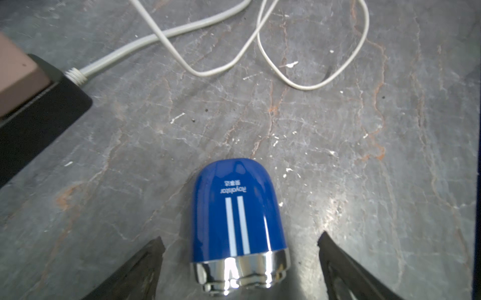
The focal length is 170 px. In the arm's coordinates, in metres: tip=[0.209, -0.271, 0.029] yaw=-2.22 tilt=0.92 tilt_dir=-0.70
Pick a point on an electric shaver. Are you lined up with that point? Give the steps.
Electric shaver: at (238, 220)
Where the gripper would land if lowered vertically: (239, 246)
Offset right in the image ≈ 0.000 m
Offset up in the image ≈ 0.012 m
Image right, in the arm's axes = (cos(yaw), sin(yaw)) = (cos(-2.22), sin(-2.22)) = (-0.605, -0.797)
Image up, in the arm's axes = (-sin(yaw), cos(yaw)) = (0.797, -0.605)
Move = offset right × image right + offset up × image up = 0.000 × (-0.605, -0.797) + 0.012 × (0.797, -0.605) = (0.010, -0.007) m
Goal = tip + move = (0.209, -0.271) + (0.010, -0.007) = (0.219, -0.278) m
Length of the move = √(0.010² + (-0.007)²) = 0.012 m
Lined up (within 0.02 m)? 0.012 < 0.02, so yes
